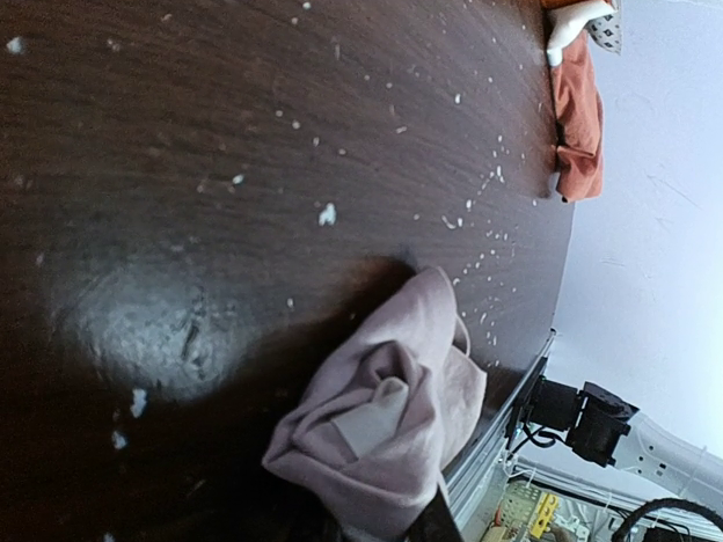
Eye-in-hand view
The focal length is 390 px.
Can you estimate how far the spot at pixel (612, 49) is from the underwear seen at (385, 410)? [meters] Just the number.
0.548
What's nearer the camera in this picture, the underwear seen at (385, 410) or the spot at pixel (501, 460)?
underwear seen at (385, 410)
Please determine whether the spot at pixel (284, 469) is closer to the camera than the spot at pixel (627, 446). Return a boolean.
true
What's the camera's distance to the spot at pixel (637, 67)? [meters] Just the number.
0.519
How much farther into the scene does the spot at pixel (612, 49) lie than the spot at pixel (498, 191)? [meters] Just the number.
0.203
depth from camera for the spot at pixel (497, 329)
[meters] Just the number.
0.233
I'd like to know the distance between the spot at pixel (498, 191) and the spot at pixel (501, 460). [meters] Just the number.
0.367
